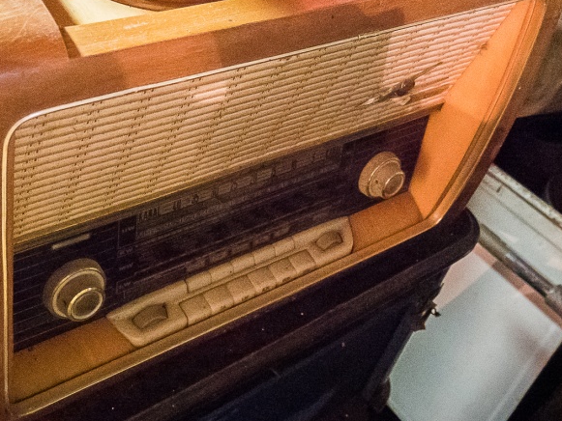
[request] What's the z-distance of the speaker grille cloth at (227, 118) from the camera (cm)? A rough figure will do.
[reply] Around 80 centimeters.
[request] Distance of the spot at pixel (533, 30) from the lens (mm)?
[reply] Its depth is about 943 millimeters.
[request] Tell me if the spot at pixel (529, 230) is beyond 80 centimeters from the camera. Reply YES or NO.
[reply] YES
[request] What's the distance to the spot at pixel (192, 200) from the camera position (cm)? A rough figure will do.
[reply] About 86 centimeters from the camera.
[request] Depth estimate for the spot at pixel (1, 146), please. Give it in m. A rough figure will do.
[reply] 0.67 meters, roughly.
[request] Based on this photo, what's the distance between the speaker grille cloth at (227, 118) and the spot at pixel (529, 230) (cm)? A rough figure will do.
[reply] It's about 68 centimeters.
